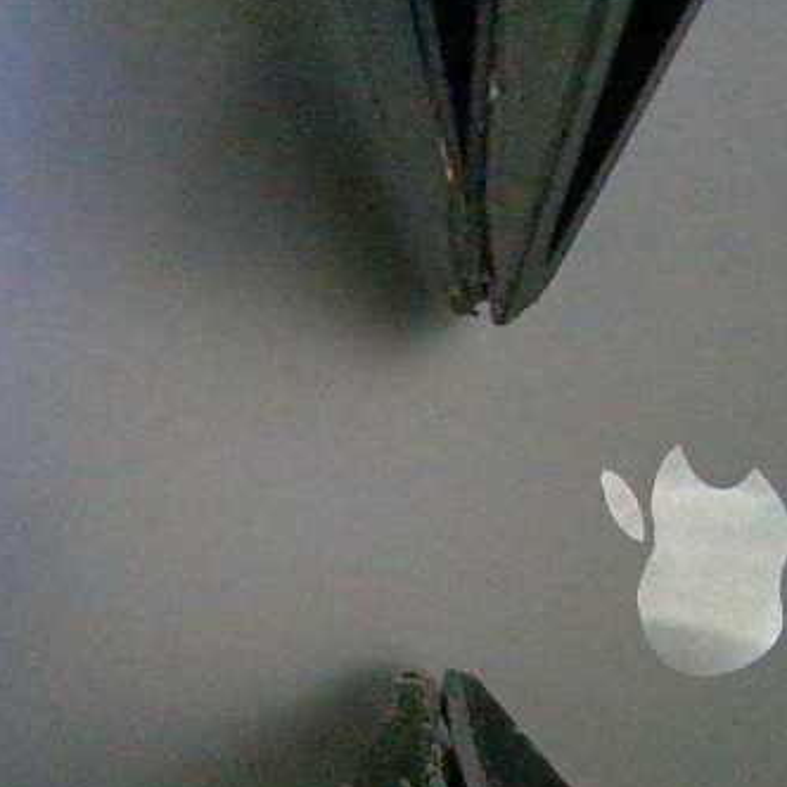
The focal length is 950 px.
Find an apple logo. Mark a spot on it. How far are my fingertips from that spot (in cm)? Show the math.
Where the fingertips would meet: pixel (410, 702), depth ~ 10.0 cm
Apple logo: pixel (721, 544), depth ~ 13.7 cm
Forward = object depth - fingertip depth = 13.7 - 10.0 = 3.7 cm
Right of the fingertips ~ 4.8 cm
Down from the fingertips ~ -1.5 cm
Straight-line distance = sqrt(forward**2 + right**2 + down**2) = sqrt(3.7**2 + 4.8**2 + (-1.5)**2) = 6.2 cm
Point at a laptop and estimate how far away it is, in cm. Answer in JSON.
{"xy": [152, 465], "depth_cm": 9.5}
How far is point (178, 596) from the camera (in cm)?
9.5
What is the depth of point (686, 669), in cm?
13.0
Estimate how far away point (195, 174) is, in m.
0.10
